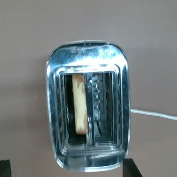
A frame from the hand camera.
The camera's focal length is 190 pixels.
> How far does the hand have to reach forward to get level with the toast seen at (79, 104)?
18.8 cm
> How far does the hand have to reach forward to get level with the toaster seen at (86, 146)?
19.6 cm
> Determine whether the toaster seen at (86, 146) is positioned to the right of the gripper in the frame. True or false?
true
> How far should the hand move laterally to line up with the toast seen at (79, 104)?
right: 1.3 cm
